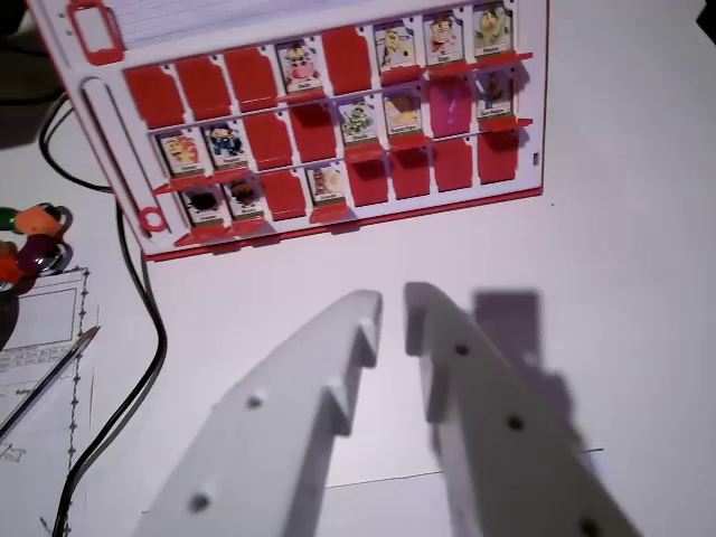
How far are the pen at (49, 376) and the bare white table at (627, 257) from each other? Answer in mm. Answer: 427 mm
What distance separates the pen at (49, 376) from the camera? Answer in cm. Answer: 28 cm
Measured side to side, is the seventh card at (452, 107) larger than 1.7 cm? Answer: yes
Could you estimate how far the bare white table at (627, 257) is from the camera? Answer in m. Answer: 0.28 m
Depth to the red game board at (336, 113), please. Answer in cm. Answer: 26 cm
